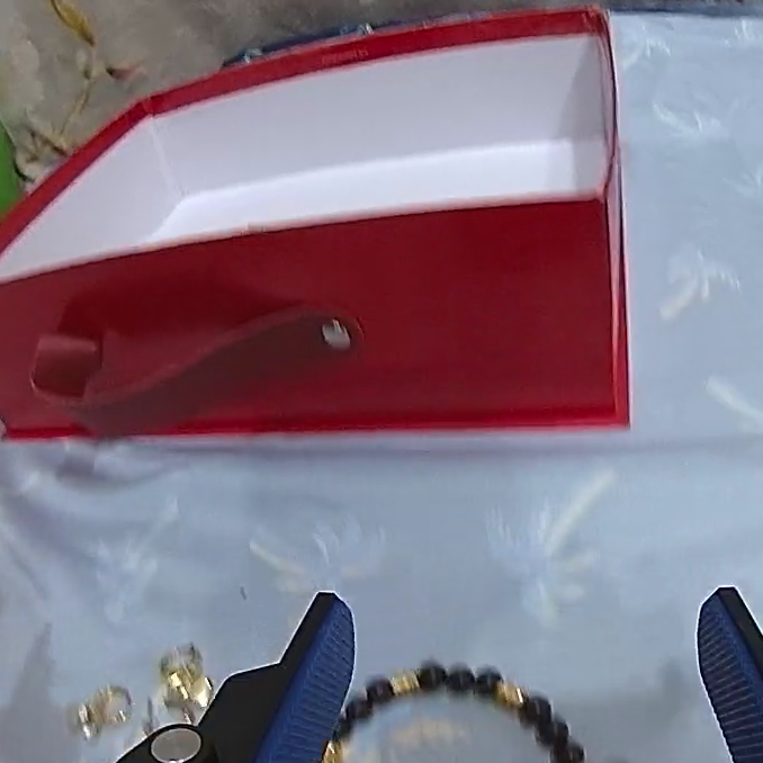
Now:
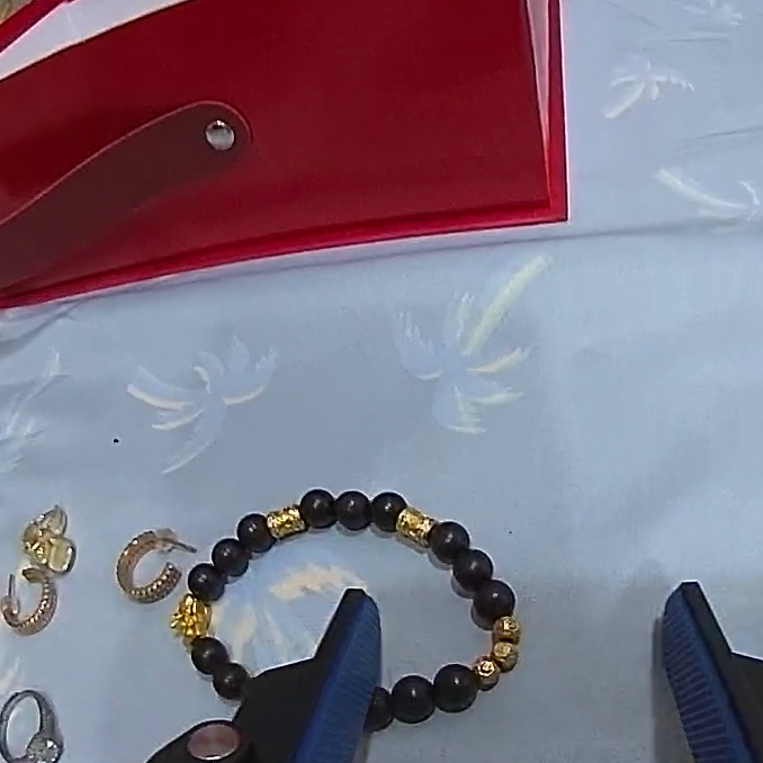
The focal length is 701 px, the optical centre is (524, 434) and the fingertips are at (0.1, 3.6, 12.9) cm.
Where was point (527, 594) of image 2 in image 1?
[593, 751]
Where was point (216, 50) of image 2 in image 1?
[335, 261]
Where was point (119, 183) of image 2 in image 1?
[242, 364]
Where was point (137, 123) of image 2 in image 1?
[260, 312]
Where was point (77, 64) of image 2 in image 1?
[204, 256]
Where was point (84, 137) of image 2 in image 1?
[207, 315]
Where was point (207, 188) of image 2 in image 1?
[317, 369]
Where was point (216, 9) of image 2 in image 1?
[339, 234]
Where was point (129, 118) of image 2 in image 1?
[251, 304]
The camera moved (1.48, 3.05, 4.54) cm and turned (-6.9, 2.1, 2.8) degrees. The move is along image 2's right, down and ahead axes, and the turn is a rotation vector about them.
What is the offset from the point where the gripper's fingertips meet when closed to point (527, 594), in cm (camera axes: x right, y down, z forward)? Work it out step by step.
In image 1: (593, 751)
Lens distortion: too large to triangulate
Depth by eye ≈ 13.4 cm
Right of the camera = (x − centre x) × depth ÷ focal length = (527 − 524) × 13.4 ÷ 701 = 0.1 cm
Down from the camera = (y − centre y) × depth ÷ focal length = (594 − 434) × 13.4 ÷ 701 = 3.1 cm
Offset = (right, down, depth) − fingertips = (0.1, 3.1, 13.4) − (0.1, 3.6, 12.9) = (0.0, -0.5, 0.5) cm
Between the fingers? maybe
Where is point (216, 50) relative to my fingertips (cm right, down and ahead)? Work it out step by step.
In image 1: (335, 261)
Lens distortion: too large to triangulate
Depth by eye ≈ 15.8 cm
Right of the camera ≈ -8.5 cm
Down from the camera ≈ -10.6 cm
Offset = (right, down, depth) − fingertips = (-8.5, -10.6, 15.8) − (0.1, 3.6, 12.9) = (-8.6, -14.2, 2.9) cm
Between the fingers? no
